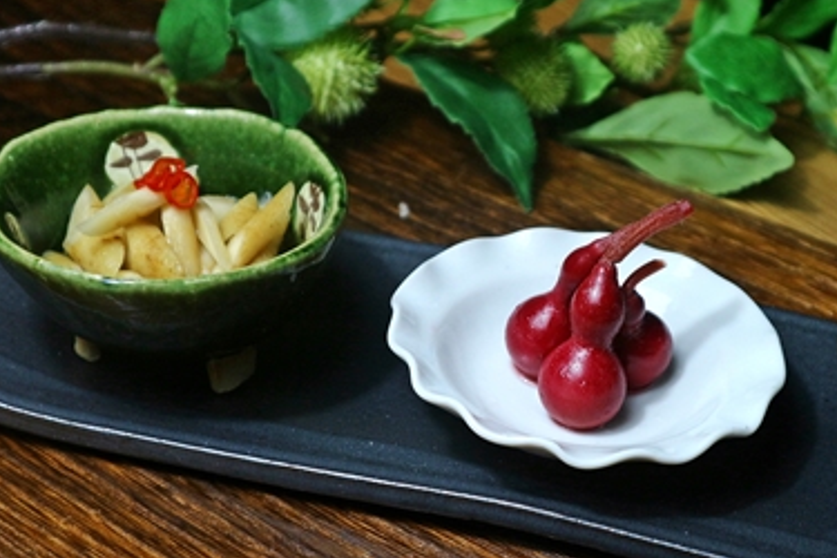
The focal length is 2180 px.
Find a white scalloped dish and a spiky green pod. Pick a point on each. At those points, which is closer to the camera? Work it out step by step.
White scalloped dish: at (512, 402), depth ≈ 52.4 cm
Spiky green pod: at (338, 72), depth ≈ 61.8 cm
Compare the depths: 52.4 < 61.8
Answer: white scalloped dish
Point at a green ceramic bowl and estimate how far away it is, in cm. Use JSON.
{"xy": [157, 304], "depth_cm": 49.5}
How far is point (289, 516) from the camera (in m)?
0.502
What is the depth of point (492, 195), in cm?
62.8
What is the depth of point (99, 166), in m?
0.544
